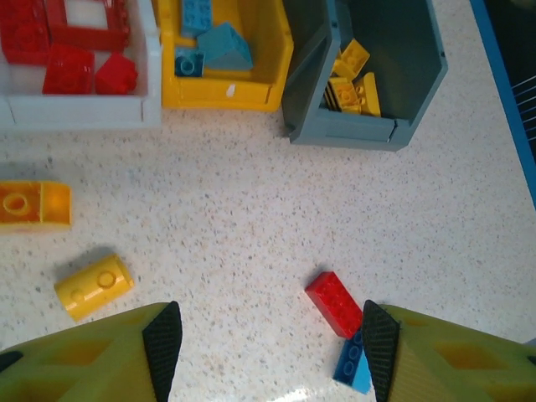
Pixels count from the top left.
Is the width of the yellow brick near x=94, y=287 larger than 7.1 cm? No
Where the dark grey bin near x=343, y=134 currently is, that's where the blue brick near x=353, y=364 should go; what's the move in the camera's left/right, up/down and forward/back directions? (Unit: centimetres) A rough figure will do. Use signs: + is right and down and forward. (0, -24, 3)
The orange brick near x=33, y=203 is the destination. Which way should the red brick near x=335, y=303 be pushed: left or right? left
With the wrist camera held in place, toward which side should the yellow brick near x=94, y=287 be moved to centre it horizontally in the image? right
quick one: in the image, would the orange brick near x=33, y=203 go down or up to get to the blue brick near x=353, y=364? down
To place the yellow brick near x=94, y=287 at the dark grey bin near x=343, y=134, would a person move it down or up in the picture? up
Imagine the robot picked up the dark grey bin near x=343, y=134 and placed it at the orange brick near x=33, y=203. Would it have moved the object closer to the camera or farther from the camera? closer
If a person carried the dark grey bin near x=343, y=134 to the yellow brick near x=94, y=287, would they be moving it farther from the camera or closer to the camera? closer
